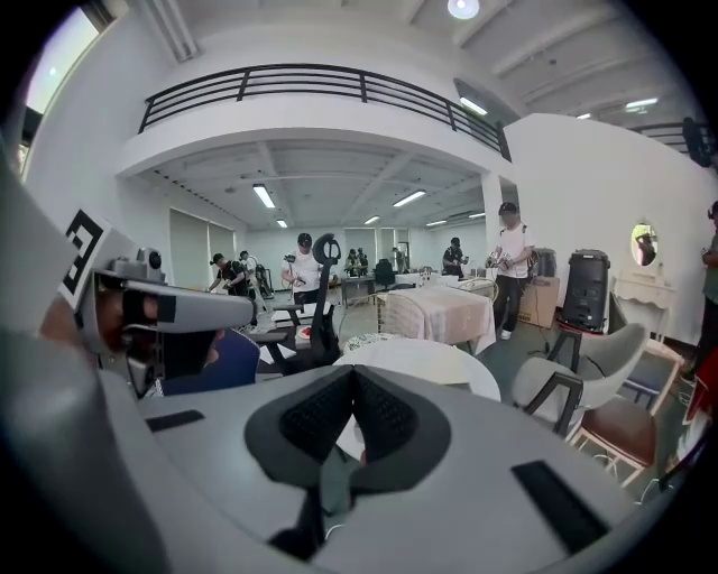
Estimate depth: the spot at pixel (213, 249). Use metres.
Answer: About 3.685 metres.
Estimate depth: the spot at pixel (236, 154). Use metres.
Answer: About 1.687 metres.
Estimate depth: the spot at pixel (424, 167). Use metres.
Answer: About 2.615 metres.
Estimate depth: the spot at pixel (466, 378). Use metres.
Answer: About 0.304 metres.
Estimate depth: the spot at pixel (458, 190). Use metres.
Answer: About 3.192 metres.
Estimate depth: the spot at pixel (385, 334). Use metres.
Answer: About 1.068 metres.
